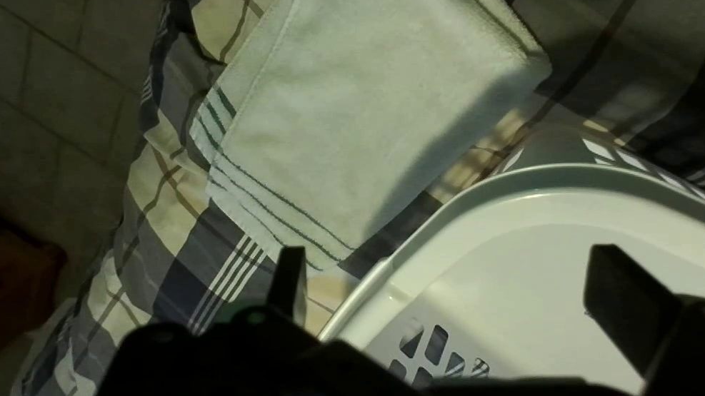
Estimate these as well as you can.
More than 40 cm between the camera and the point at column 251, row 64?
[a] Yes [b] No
a
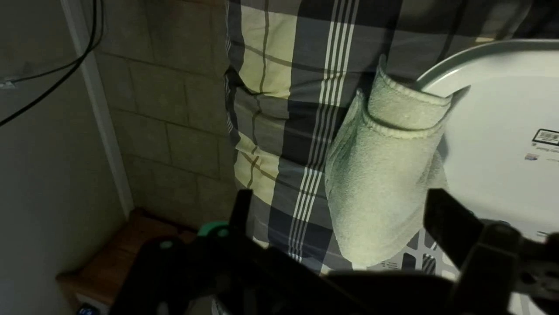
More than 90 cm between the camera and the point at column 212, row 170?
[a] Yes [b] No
a
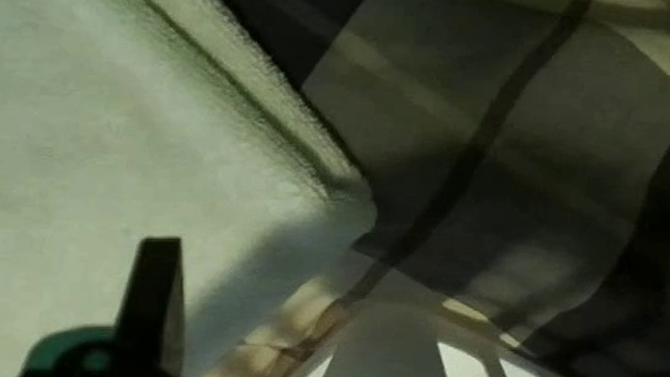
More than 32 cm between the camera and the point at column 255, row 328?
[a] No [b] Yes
b
